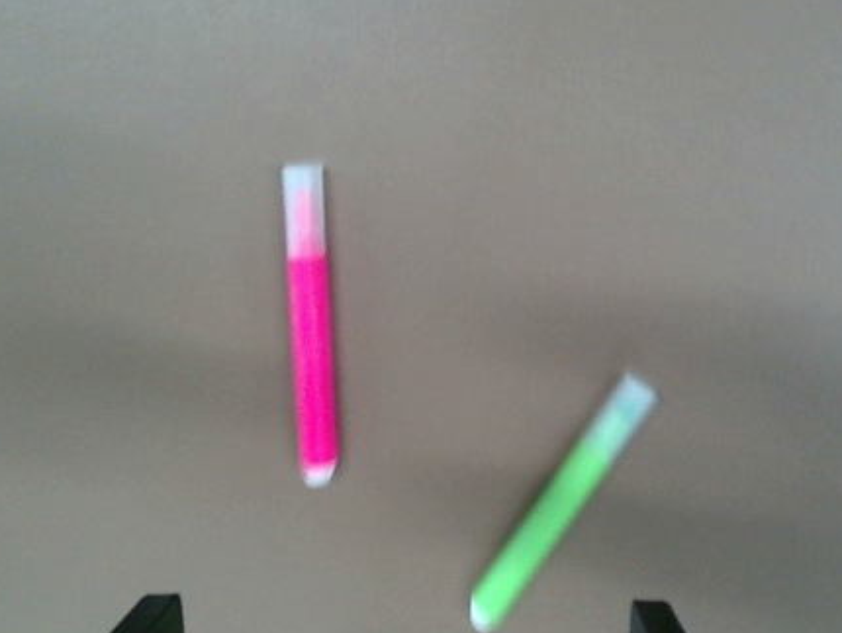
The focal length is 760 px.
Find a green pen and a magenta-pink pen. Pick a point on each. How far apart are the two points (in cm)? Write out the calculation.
Green pen: pixel (613, 426), depth ≈ 31.6 cm
Magenta-pink pen: pixel (306, 177), depth ≈ 29.5 cm
Difference across the image ≈ 15.9 cm
Depth difference = 31.6 - 29.5 = 2.1 cm
Distance = sqrt(difference across the image^2 + depth difference^2) = sqrt(15.9^2 + 2.1^2) = 16.0 cm
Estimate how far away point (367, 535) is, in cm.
34.3
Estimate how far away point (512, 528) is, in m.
0.339
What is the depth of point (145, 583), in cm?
35.4
